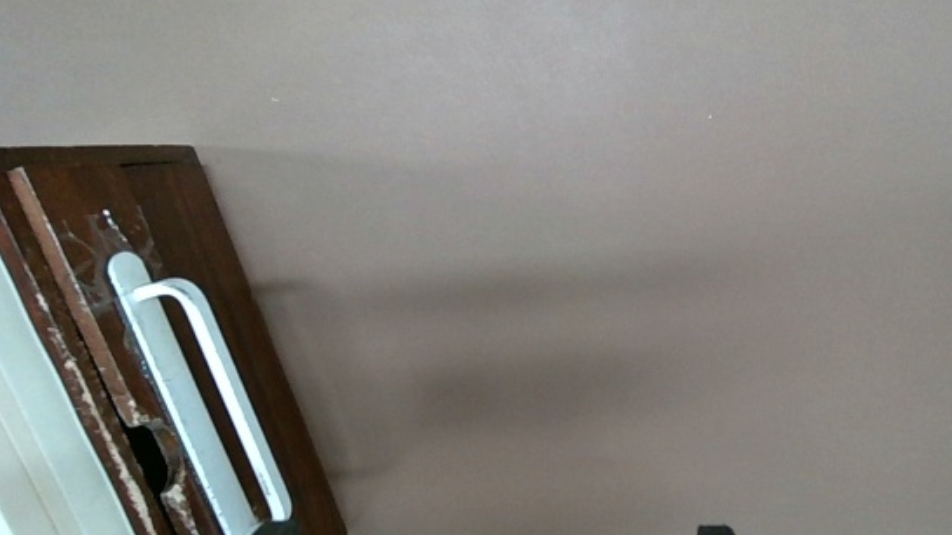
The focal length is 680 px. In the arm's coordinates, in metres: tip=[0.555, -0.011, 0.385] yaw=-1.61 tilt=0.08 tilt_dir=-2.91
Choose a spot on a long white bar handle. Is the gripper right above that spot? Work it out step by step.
Long white bar handle: pixel (131, 283)
Spot straight below the gripper: (513, 234)
Gap right in the image ≈ -0.216 m
Gap up in the image ≈ 0.002 m
Image right, in the arm's axes = (cos(yaw), sin(yaw)) = (cos(-1.61), sin(-1.61)) = (-0.039, -0.999)
Image up, in the arm's axes = (-sin(yaw), cos(yaw)) = (0.999, -0.039)
Move = gap right · image right + gap up · image up = -0.216 · (-0.039, -0.999) + 0.002 · (0.999, -0.039) = (0.010, 0.216) m
Goal = tip + move = (0.555, -0.011) + (0.010, 0.216) = (0.565, 0.205) m
Length of the move = √(0.010² + 0.216²) = 0.216 m
Lined up (within 0.02 m)? 0.216 ≥ 0.02, so no
